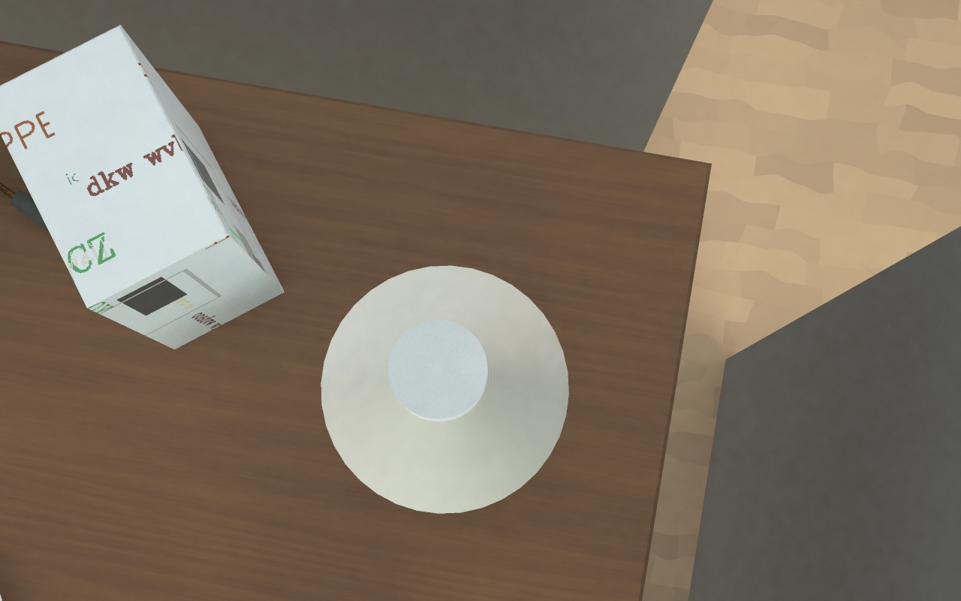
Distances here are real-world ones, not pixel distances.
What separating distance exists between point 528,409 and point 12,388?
36.6 centimetres

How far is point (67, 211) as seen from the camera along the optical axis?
59.1 cm

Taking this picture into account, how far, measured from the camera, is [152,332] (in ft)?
2.256

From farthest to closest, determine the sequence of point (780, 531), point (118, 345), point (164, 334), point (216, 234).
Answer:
point (780, 531), point (118, 345), point (164, 334), point (216, 234)

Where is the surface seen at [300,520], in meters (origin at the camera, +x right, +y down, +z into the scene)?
(-0.091, 0.112, 0.741)

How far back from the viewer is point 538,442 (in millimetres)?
503

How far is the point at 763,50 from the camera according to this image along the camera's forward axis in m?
1.724

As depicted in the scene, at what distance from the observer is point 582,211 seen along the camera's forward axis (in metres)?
0.762

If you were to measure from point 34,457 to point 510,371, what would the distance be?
1.191 ft

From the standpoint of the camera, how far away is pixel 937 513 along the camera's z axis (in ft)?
2.617

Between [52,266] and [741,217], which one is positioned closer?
[52,266]

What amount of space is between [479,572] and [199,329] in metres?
0.187

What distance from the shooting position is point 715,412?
166.7cm

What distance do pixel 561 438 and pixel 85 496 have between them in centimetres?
24.5

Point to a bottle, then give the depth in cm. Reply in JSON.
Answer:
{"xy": [444, 389], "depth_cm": 43.8}

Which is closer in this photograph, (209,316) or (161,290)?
(161,290)

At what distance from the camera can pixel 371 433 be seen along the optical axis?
19.19 inches

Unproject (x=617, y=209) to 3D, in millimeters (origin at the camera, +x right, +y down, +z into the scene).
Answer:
(72, -48, 762)
